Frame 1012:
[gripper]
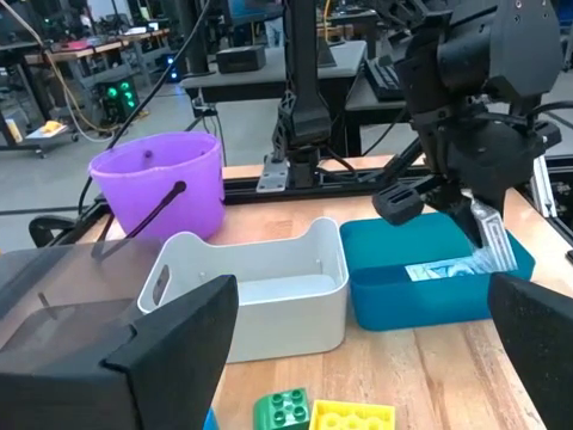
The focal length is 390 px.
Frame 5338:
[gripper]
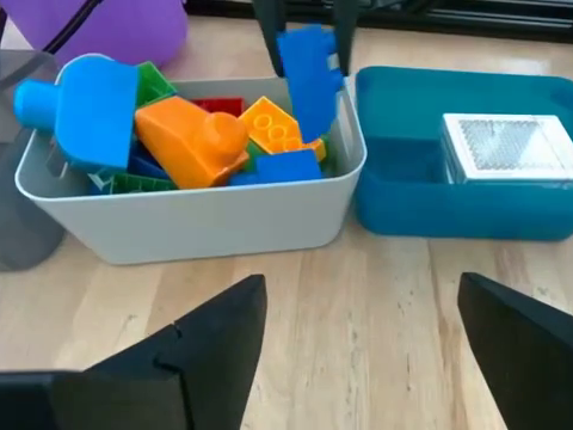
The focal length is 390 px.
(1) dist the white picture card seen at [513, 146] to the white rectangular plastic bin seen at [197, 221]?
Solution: 0.2 m
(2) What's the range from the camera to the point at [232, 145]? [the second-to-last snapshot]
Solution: 3.3 m
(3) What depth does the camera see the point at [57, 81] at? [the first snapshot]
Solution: 4.4 m
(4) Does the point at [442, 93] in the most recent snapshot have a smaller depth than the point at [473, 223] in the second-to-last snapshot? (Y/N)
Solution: Y
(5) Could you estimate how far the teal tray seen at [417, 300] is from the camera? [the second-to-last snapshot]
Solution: 0.4 m
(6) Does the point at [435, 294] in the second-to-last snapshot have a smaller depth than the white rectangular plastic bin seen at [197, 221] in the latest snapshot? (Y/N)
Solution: N
